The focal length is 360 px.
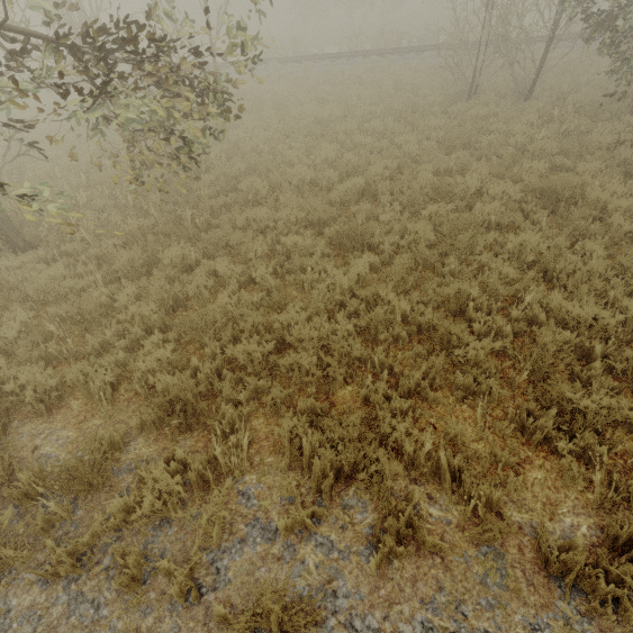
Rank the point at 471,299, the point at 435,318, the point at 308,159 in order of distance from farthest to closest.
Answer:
the point at 308,159 > the point at 471,299 > the point at 435,318

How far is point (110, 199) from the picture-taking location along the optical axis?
8862 millimetres

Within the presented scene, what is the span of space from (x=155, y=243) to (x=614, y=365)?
766cm

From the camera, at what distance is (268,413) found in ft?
13.9

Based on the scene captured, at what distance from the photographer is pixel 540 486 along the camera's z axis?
145 inches

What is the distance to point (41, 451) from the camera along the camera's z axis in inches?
161

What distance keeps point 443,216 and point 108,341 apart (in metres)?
6.34

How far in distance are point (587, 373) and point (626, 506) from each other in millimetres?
1419

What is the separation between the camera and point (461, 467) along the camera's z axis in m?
3.63

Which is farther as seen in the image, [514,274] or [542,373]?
[514,274]

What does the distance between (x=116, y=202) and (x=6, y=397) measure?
19.5 ft

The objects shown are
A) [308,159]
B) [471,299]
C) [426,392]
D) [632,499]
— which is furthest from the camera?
[308,159]

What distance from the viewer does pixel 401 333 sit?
496 centimetres

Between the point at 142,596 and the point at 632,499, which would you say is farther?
the point at 632,499

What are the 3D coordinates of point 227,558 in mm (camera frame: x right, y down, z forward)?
(-783, 2112, 3207)

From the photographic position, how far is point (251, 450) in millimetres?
4069

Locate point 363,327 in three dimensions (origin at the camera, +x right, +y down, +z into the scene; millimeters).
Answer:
(668, 152, 5186)

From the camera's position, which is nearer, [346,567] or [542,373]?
[346,567]

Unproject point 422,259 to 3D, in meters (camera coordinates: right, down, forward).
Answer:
(1.81, -1.00, 6.24)

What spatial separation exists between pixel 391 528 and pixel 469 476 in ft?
3.23

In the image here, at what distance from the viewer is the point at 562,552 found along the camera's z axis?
10.1ft

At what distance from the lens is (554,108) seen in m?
11.0

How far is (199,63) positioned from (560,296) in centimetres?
672
